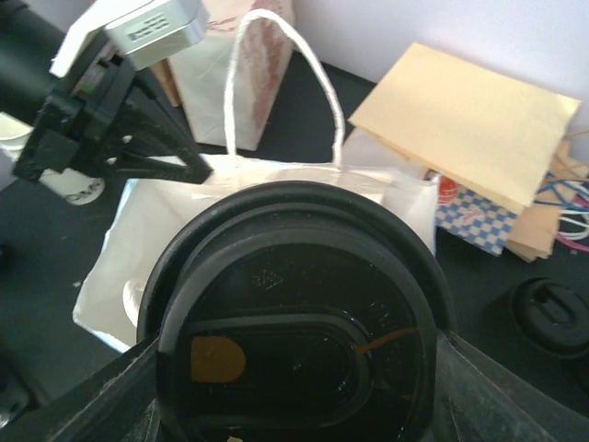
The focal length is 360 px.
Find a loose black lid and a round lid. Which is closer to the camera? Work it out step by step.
Loose black lid: pixel (555, 313), depth: about 37.6 cm
Round lid: pixel (294, 331), depth: about 8.7 cm
Comparison: 8.7 < 37.6
Answer: round lid
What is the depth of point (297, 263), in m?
0.09
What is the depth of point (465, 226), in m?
0.48
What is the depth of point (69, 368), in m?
0.45
